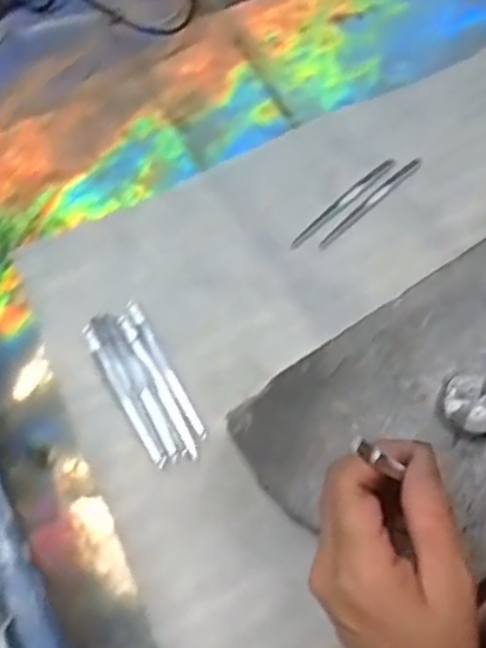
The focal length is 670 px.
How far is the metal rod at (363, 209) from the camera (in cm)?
48.7
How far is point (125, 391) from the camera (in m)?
0.42
